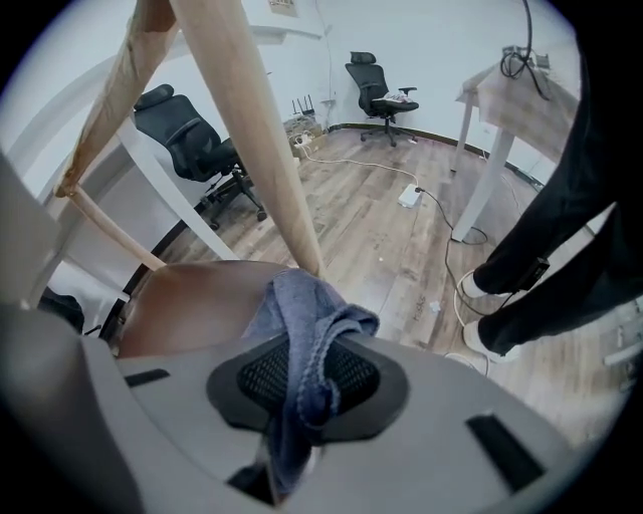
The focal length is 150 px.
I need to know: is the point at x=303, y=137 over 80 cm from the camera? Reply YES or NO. YES
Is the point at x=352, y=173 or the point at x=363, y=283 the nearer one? the point at x=363, y=283
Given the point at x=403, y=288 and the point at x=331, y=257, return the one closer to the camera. the point at x=403, y=288
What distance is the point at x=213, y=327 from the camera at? roughly 13.4 cm
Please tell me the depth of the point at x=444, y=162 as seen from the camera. roughly 103.3 cm
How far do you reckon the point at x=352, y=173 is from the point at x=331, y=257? roughly 79.5 cm
